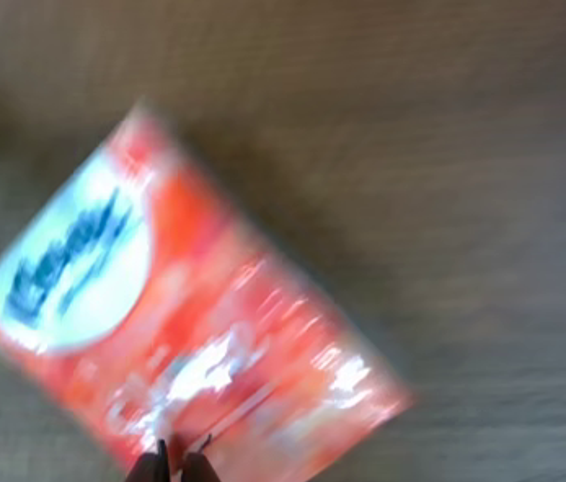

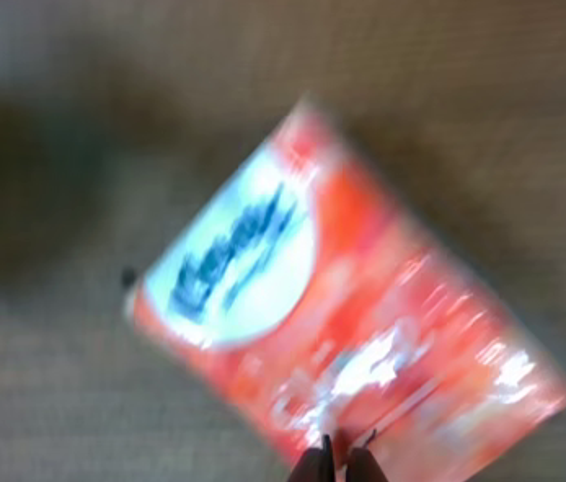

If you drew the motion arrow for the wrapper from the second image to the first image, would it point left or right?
left

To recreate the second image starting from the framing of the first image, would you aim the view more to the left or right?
left

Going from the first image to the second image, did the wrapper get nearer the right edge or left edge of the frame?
right edge

